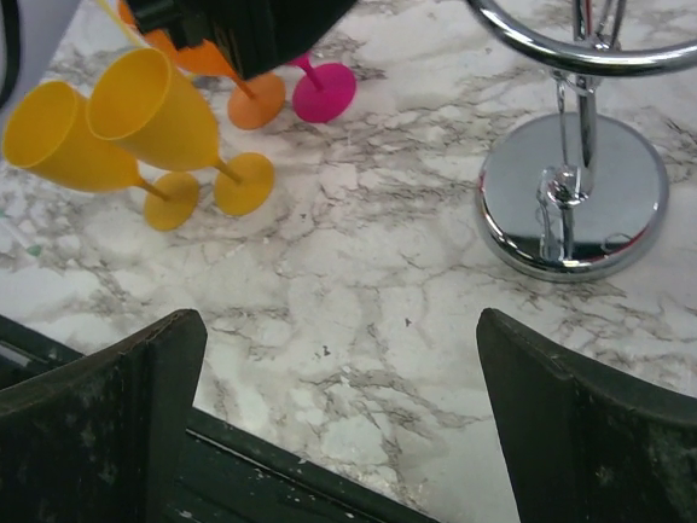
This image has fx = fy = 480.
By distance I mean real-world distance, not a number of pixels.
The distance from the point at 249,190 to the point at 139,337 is 40.7 cm.
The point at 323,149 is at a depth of 49.4 cm.
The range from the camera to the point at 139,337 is 11.9 cm.
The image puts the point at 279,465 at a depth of 41.5 cm.
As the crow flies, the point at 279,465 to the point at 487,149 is 33.9 cm.
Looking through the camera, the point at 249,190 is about 51.0 cm away.
